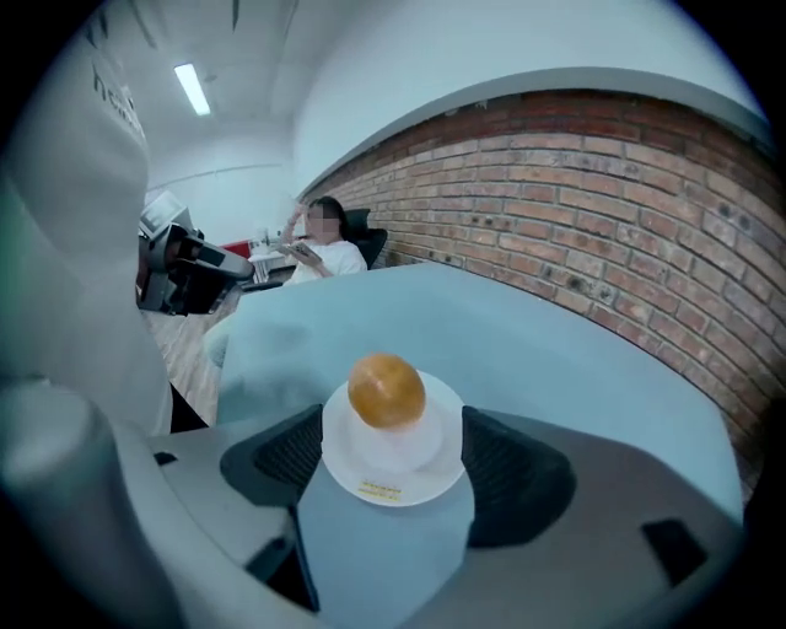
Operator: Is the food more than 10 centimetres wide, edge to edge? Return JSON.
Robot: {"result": false}
